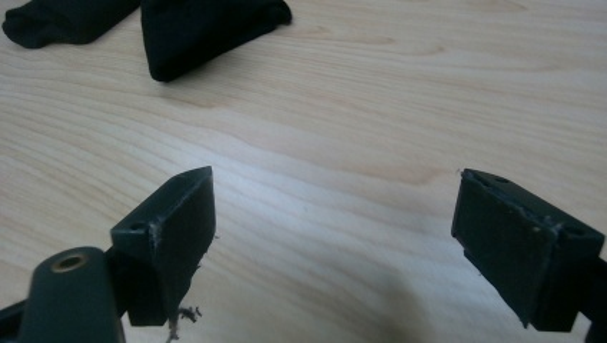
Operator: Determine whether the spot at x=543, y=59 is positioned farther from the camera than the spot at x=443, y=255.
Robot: yes
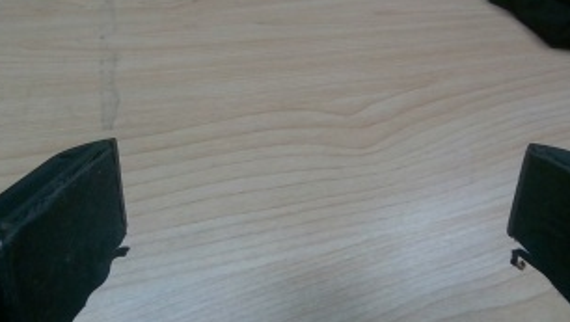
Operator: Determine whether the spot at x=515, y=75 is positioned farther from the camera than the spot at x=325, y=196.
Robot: yes
